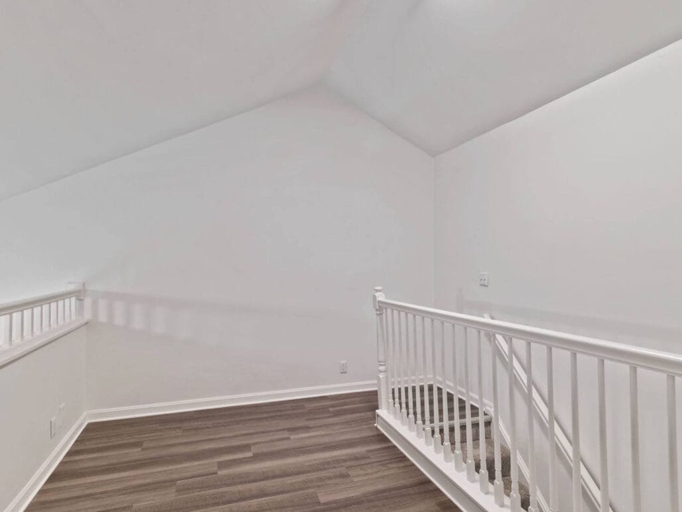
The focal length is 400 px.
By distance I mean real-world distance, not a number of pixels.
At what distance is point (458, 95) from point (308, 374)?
2.72m

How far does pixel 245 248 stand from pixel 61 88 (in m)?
1.84

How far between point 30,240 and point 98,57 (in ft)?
6.17

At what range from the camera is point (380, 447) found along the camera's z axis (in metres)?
2.67

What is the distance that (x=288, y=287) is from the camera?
3.76 m

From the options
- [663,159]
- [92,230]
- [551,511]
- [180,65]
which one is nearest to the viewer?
[551,511]

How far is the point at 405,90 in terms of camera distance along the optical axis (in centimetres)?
341

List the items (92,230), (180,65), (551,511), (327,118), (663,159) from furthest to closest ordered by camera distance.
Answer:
(327,118), (92,230), (180,65), (663,159), (551,511)

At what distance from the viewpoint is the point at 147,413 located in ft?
11.1

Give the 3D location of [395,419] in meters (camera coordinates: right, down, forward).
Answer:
(0.39, 1.16, 2.80)

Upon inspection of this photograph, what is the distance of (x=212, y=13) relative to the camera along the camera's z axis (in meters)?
2.08

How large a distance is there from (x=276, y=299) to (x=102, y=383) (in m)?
1.56

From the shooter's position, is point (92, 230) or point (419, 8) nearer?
point (419, 8)

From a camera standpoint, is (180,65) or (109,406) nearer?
(180,65)

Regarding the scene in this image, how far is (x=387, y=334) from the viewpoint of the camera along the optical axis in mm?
2928

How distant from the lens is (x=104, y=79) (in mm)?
2219

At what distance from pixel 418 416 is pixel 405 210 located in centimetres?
222

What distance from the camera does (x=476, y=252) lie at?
11.7 feet

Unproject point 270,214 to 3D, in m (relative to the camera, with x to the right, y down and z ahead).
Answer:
(-0.64, -0.37, 3.74)

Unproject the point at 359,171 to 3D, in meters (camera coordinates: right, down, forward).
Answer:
(0.19, -0.83, 4.01)

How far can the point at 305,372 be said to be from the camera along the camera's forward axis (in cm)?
375

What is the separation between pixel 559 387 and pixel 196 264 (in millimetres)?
2994

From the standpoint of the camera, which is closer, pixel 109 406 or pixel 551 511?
pixel 551 511
